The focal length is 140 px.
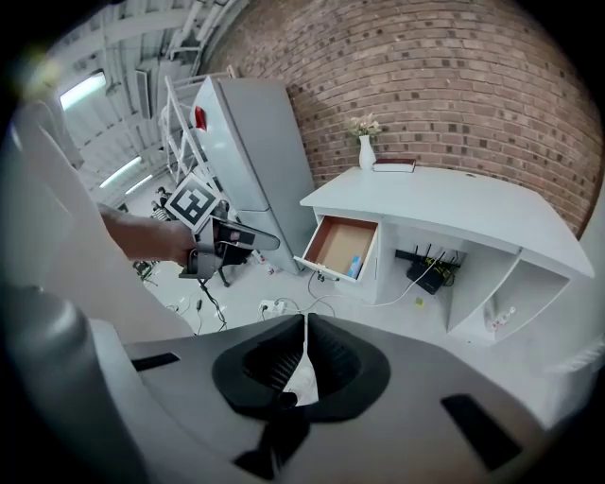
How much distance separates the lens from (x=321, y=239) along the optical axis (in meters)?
0.799

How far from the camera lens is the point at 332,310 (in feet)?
3.338

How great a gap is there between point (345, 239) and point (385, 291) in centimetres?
60.9

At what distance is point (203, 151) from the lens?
957 mm

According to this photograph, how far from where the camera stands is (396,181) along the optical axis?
607 mm

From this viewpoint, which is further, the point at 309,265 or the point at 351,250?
the point at 351,250

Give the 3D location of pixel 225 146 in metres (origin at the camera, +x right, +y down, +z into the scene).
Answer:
(-0.491, -0.597, 0.747)

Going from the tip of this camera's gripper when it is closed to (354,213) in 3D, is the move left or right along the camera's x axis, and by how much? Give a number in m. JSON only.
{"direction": "right", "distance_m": 0.227}

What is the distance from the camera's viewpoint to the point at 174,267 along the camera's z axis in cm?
235.5

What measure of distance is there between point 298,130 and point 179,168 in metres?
2.159

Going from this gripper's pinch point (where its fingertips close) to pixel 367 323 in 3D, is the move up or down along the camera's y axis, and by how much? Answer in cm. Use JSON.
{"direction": "down", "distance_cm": 52.5}

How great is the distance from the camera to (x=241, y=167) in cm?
80.3

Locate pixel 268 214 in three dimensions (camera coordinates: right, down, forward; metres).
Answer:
(-0.243, -0.185, 0.999)

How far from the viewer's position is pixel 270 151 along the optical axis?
0.876m

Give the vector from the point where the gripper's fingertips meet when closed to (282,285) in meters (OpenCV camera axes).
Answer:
(-0.196, 0.390, 1.251)

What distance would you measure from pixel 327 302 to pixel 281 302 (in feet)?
1.325

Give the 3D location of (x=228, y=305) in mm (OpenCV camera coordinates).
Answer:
(-776, 687, 1314)

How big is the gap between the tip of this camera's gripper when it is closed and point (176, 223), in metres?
0.223

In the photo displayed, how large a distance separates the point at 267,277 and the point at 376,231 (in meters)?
1.234

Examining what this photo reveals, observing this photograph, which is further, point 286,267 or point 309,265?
point 286,267

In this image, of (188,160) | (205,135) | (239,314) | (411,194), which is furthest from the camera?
(188,160)

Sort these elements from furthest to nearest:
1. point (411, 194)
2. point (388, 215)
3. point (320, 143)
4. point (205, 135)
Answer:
1. point (320, 143)
2. point (205, 135)
3. point (411, 194)
4. point (388, 215)

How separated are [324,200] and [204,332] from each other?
1.610 m

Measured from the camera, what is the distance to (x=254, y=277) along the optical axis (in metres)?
1.543

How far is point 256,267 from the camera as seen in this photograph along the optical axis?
5.490ft

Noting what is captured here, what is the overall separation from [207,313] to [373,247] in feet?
5.594

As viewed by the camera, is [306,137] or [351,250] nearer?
[351,250]
